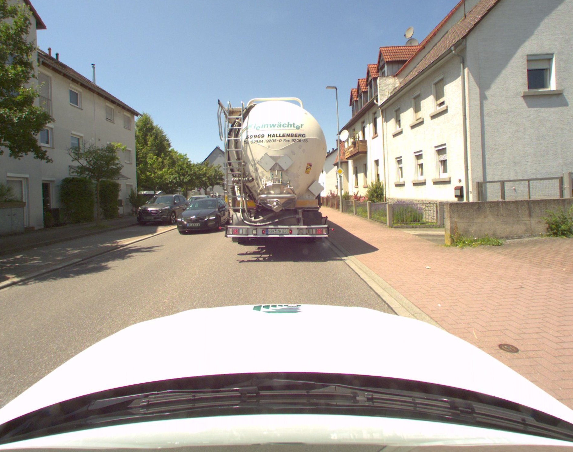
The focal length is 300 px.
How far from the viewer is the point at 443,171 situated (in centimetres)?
1350

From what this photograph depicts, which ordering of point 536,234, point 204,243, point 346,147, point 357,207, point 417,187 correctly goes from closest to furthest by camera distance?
1. point 536,234
2. point 204,243
3. point 417,187
4. point 357,207
5. point 346,147

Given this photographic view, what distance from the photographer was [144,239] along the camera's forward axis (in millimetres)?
11171

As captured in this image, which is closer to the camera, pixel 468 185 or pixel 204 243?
pixel 204 243

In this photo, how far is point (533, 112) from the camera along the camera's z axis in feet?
35.6

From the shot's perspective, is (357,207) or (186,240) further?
(357,207)

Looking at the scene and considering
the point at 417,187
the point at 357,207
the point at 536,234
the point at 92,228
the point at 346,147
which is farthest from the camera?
the point at 346,147

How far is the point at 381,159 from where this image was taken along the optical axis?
20.1 m

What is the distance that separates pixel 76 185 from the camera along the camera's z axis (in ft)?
49.2

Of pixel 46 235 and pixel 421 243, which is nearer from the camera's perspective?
pixel 421 243

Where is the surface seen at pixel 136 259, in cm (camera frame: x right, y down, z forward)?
(-386, 81, 757)

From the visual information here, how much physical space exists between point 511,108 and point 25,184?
66.1 feet

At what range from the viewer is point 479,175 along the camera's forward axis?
36.4 ft

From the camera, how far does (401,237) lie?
9458 mm

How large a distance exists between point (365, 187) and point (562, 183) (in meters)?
16.5

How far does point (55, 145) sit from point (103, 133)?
474cm

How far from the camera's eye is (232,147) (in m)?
6.77

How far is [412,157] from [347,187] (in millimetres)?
14318

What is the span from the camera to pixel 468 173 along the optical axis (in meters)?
11.3

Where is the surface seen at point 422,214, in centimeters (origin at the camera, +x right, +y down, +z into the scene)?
(561, -51, 1262)

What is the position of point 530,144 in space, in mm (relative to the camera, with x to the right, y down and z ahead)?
(8871, -2991, 10965)

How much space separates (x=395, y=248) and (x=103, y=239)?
1021cm

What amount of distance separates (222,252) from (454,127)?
10688 mm
